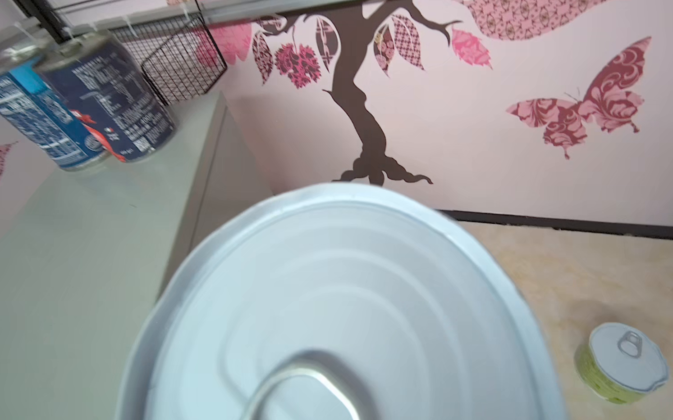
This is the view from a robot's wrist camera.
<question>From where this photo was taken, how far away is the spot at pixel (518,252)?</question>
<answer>541 millimetres.</answer>
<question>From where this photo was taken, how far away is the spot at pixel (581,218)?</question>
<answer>573 millimetres.</answer>
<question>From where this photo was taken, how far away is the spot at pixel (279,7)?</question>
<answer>435 millimetres.</answer>
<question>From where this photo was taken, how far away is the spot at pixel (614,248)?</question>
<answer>505 millimetres.</answer>
